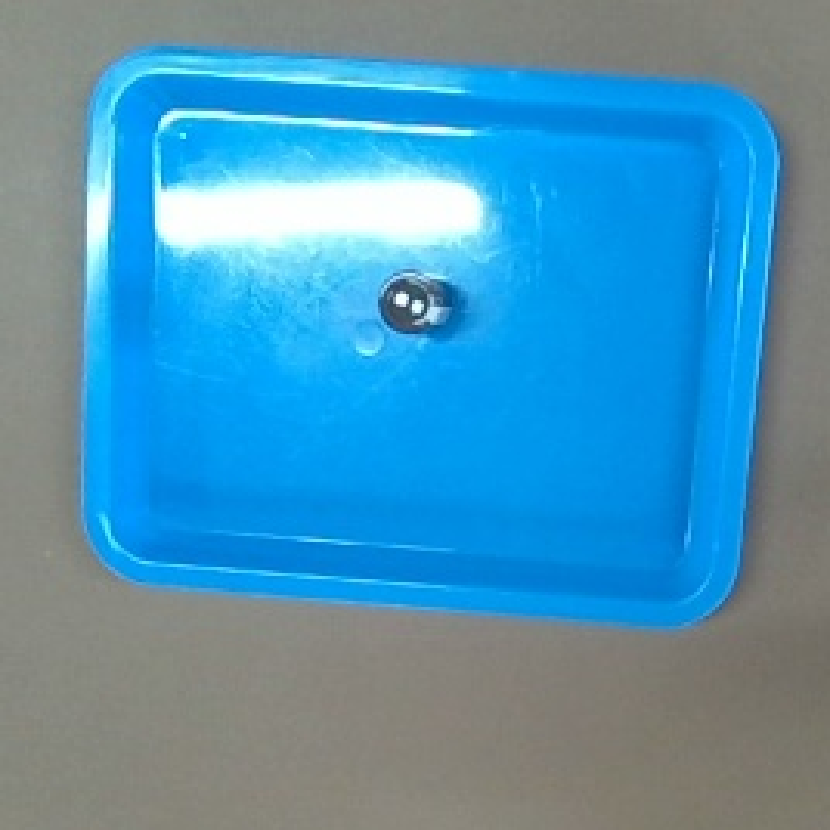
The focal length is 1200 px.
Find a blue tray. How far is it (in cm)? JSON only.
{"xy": [147, 370], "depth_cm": 61.9}
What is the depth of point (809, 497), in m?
0.624
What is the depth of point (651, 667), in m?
0.641
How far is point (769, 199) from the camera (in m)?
0.573
